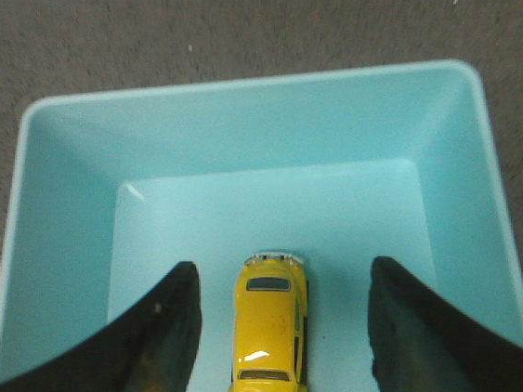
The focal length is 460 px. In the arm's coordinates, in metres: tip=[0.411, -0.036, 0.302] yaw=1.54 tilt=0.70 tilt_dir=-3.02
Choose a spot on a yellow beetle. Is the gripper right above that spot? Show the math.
Yellow beetle: pixel (268, 346)
Going straight down, the gripper lands at: (303, 329)
Gap right in the picture ≈ -0.019 m
Gap up in the picture ≈ -0.010 m
Picture right, in the arm's axes = (cos(yaw), sin(yaw)) = (cos(1.54), sin(1.54)) = (0.031, 1.000)
Picture up, in the arm's axes = (-sin(yaw), cos(yaw)) = (-1.000, 0.031)
Move = gap right × picture right + gap up × picture up = -0.019 × (0.031, 1.000) + (-0.010) × (-1.000, 0.031) = (0.009, -0.019) m
Target = tip + move = (0.411, -0.036) + (0.009, -0.019) = (0.420, -0.055) m
Distance to move = √(0.009² + (-0.019)²) = 0.021 m
Lined up (within 0.02 m)? 0.021 ≥ 0.02, so no
